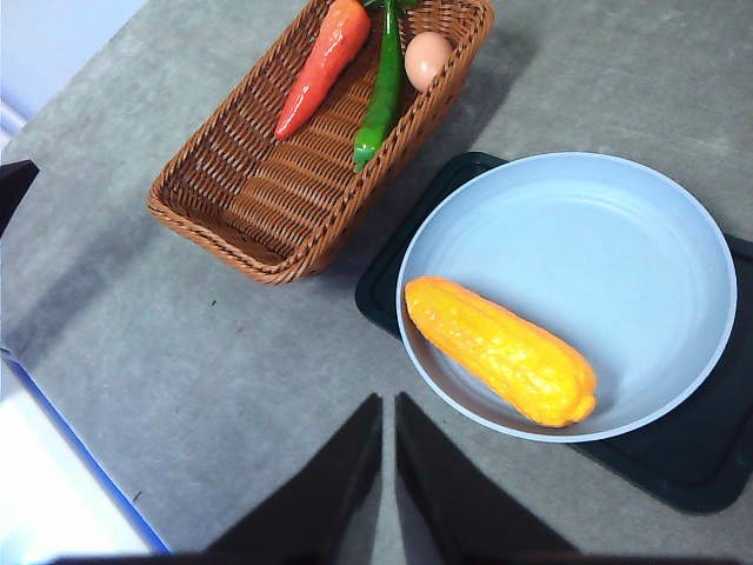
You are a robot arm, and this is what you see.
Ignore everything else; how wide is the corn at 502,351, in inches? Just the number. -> 1.7
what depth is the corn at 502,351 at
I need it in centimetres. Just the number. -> 29.8
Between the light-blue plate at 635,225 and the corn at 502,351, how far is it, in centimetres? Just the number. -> 13.5
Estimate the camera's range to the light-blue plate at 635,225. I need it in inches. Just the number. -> 13.8
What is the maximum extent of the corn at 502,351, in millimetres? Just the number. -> 137
